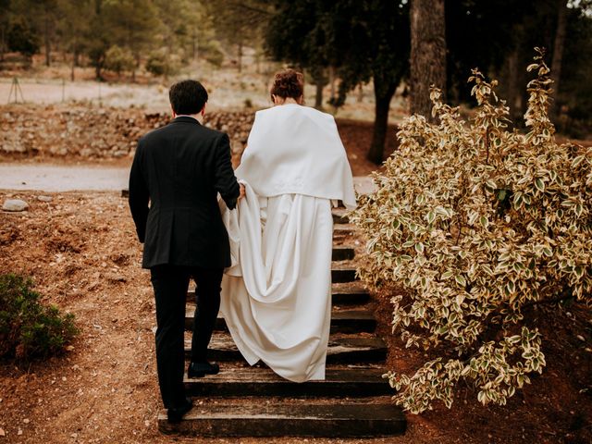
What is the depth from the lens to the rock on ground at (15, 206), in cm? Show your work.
Edges: (2, 205), (28, 205)
Actual size parallel to the image plane ≈ 32.0 cm
Apparent size = 28 - 2 = 26 px
Focal length ≈ 480 px
Distance = focal length · actual size / apparent size = 480 · 32.0 / 26 = 590.8 cm
